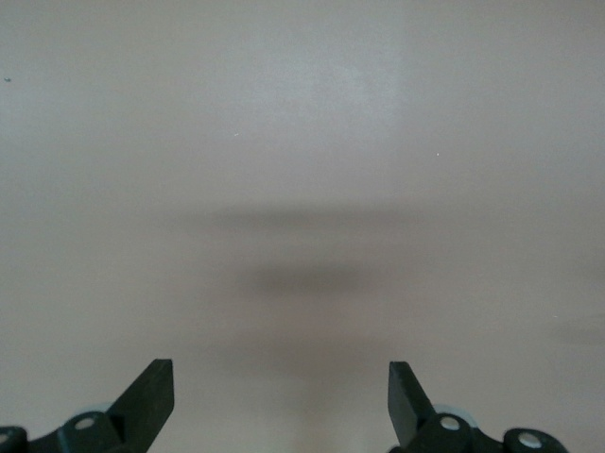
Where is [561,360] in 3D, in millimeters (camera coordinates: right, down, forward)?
(396, 201, 562)

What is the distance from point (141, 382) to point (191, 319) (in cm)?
46.2

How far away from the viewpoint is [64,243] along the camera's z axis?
54.3 centimetres

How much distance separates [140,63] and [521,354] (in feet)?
2.273

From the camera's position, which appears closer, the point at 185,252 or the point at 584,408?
the point at 185,252

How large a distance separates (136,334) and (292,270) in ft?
0.893

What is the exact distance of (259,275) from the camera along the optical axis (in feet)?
1.787

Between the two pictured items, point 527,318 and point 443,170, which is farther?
point 527,318

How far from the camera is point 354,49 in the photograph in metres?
0.465

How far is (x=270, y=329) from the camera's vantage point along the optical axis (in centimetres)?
56.6

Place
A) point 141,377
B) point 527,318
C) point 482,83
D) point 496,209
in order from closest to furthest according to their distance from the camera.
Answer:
point 141,377
point 482,83
point 496,209
point 527,318

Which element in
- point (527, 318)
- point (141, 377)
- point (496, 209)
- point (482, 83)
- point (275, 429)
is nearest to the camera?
point (141, 377)

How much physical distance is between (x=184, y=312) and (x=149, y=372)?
45.3 centimetres

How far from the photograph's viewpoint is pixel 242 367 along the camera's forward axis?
584 millimetres

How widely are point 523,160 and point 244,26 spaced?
40.8 cm

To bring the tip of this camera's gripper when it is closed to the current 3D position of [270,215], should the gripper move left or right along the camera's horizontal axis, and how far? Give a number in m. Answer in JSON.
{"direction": "left", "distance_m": 0.039}

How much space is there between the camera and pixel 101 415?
4.30 inches

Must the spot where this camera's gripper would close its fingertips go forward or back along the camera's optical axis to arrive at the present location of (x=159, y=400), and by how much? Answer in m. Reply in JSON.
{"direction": "back", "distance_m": 0.028}

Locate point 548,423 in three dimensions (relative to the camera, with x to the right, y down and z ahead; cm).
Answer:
(39.4, 31.3, 58.9)

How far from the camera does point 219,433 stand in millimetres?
616

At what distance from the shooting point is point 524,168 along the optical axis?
494mm

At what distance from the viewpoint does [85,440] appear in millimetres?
97

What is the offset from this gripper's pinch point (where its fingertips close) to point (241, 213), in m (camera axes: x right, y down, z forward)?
(-0.081, -0.086, 0.359)

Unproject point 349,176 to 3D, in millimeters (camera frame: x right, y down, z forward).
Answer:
(60, -74, 505)

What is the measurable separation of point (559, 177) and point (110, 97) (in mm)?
619

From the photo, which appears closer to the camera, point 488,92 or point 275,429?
point 488,92

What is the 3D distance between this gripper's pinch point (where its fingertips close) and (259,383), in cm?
46.9
